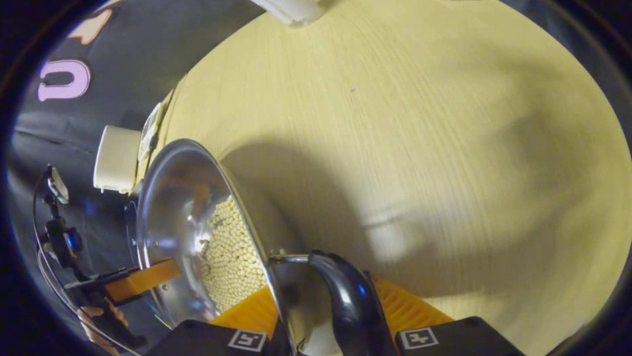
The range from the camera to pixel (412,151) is 14.0 cm.
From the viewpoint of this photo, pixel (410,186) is 13.7 cm away.
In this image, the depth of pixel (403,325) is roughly 6.7 cm.
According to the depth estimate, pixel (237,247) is 21.1 cm from the camera.
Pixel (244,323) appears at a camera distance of 7.6 cm.
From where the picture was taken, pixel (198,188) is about 23.8 cm away.
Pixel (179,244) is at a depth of 25.1 cm.
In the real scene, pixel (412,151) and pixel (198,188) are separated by 23.9 cm, point to point.
